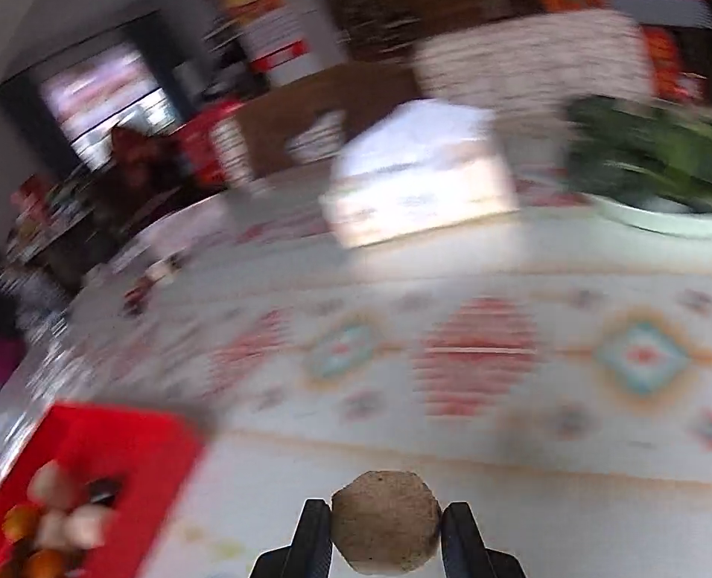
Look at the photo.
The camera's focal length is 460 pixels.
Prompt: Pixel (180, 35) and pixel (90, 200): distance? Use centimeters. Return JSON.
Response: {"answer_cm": 457.8}

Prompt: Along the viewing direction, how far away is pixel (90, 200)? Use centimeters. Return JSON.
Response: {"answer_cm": 325.9}

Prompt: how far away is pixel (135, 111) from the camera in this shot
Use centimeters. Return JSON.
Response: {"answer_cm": 575.0}

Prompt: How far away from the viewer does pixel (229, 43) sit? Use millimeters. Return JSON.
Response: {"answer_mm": 6137}

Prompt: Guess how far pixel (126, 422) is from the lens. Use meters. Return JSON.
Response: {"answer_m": 0.304}

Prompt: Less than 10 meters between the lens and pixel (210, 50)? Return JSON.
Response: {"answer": true}

